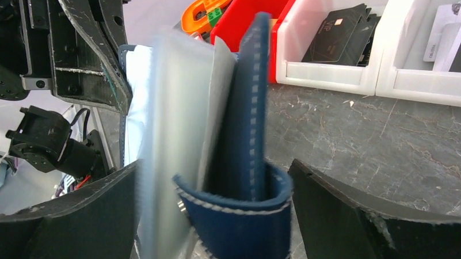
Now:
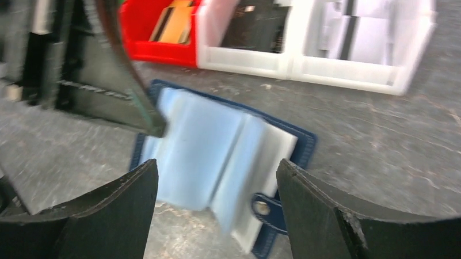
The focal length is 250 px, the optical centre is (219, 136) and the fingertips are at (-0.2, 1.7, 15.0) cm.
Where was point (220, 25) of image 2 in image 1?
[303, 40]
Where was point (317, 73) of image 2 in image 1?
[412, 89]
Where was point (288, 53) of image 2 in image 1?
[375, 66]
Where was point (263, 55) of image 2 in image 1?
[345, 69]
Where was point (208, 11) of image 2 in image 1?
[290, 27]
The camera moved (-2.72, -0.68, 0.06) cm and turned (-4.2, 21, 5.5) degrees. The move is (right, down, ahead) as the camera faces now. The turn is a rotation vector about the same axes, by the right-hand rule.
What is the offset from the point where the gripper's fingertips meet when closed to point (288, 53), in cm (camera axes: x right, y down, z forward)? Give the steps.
In image 1: (375, 66)
Lens distortion: small
Corrected for the turn = (375, 66) rotated by (4.2, -21, -5.5) degrees = (263, 48)
Disparity in x = 263 − 288 = -25 px
Pixels from centre = 263 − 219 = 44 px
Depth = (focal length × move right − pixels from centre × move ahead) / disparity = (250 × (-2.72) − 44 × 0.06) / (-25) = (-680 − 2.64) / (-25) = -682.64 / (-25) = 27.3 cm
Right of the camera = (x − centre x) × depth / focal length = (288 − 219) × 27.3 / 250 = 7.5 cm
Down from the camera = (y − centre y) × depth / focal length = (53 − 136) × 27.3 / 250 = -9.1 cm
From the fingertips = (right, down, depth) − fingertips = (7.5, -9.1, 27.3) − (-0.2, 1.7, 15.0) = (7.7, -10.8, 12.3) cm
Between the fingers? no
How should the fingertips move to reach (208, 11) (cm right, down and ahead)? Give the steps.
In image 1: (290, 27)
Lens distortion: small
Corrected for the turn = (290, 27) rotated by (4.2, -21, -5.5) degrees = (186, 6)
Disparity in x = 186 − 208 = -22 px
Pixels from centre = 186 − 219 = -33 px
Depth = (focal length × move right − pixels from centre × move ahead) / disparity = (250 × (-2.72) − (-33) × 0.06) / (-22) = (-680 − (-1.98)) / (-22) = -678.02 / (-22) = 30.8 cm
Right of the camera = (x − centre x) × depth / focal length = (208 − 219) × 30.8 / 250 = -1.4 cm
Down from the camera = (y − centre y) × depth / focal length = (11 − 136) × 30.8 / 250 = -15.4 cm
From the fingertips = (right, down, depth) − fingertips = (-1.4, -15.4, 30.8) − (-0.2, 1.7, 15.0) = (-1.2, -17.1, 15.8) cm
Between the fingers? no
